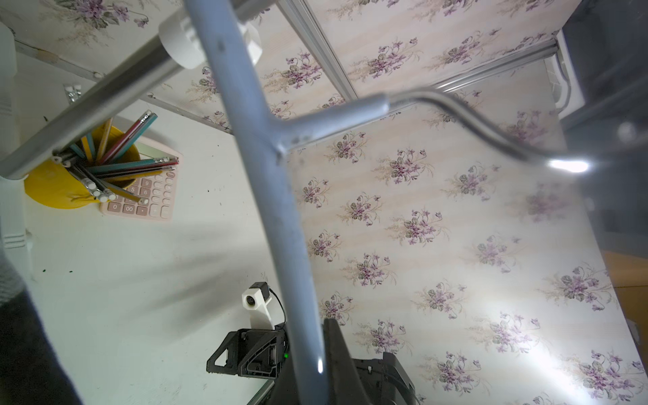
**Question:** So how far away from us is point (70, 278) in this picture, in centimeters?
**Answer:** Around 33.8 cm.

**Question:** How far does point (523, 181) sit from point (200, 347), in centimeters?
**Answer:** They're about 98.8 cm apart.

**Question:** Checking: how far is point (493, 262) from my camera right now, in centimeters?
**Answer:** 72.5 cm, roughly.

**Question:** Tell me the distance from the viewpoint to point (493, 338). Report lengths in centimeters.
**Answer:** It's about 71.4 cm away.

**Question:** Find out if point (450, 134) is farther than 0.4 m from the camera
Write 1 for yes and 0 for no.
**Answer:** 1

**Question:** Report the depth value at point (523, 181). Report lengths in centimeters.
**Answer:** Estimated at 70.3 cm.

